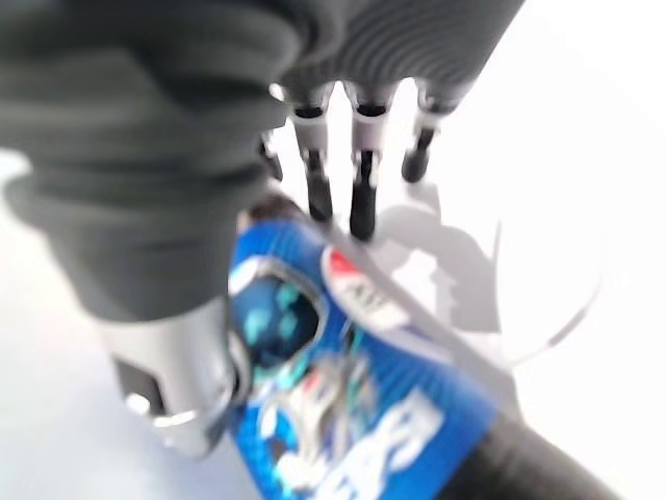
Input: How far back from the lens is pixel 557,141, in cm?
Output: about 17.2 centimetres
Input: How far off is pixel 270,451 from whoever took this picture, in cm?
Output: about 9.5 centimetres
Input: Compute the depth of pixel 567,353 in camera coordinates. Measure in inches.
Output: about 5.8 inches
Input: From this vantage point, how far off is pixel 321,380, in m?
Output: about 0.095 metres
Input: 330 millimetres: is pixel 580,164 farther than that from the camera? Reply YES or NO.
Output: NO
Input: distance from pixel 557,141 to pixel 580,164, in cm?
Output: about 1.7 centimetres
